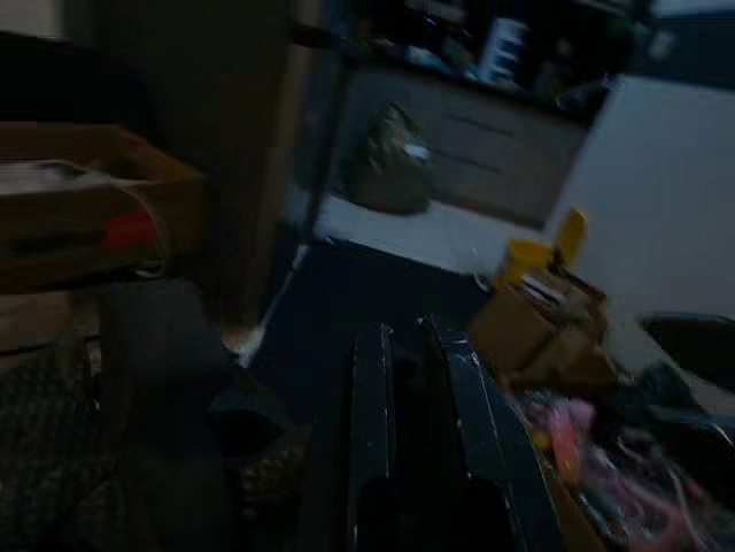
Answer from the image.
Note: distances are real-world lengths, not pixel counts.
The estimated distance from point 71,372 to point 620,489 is 91.1cm.
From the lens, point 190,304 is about 14.1cm away.
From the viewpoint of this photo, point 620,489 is 80.5cm away.
